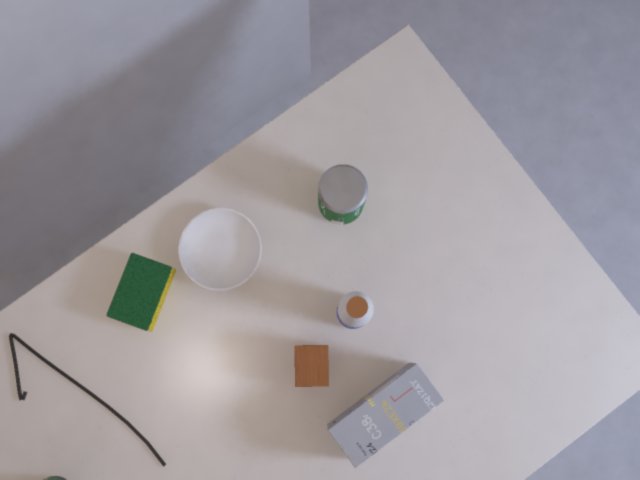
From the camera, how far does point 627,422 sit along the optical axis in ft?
6.745

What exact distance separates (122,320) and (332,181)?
0.384 meters

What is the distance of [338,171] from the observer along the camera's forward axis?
1.120 m

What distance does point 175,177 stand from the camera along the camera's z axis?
215.6cm

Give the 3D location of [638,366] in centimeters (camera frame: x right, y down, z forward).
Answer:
(49.8, 19.8, 118.7)

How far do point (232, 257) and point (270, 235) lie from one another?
7.0cm

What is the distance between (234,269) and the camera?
1.205m

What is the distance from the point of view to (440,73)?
125.8cm

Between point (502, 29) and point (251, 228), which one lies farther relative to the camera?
point (502, 29)

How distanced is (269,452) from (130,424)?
0.716 feet

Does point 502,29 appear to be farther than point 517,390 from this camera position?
Yes

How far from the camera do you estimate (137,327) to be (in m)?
1.158

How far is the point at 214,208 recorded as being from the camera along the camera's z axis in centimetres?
122.4

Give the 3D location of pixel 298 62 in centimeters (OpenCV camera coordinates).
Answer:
(-5.8, -47.9, 205.2)

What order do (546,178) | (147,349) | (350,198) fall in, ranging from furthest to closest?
(546,178) → (147,349) → (350,198)

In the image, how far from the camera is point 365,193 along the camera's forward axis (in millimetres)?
1117

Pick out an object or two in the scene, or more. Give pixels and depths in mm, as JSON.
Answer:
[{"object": "can", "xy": [342, 194], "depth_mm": 1115}, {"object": "bottle", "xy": [354, 310], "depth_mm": 1042}]
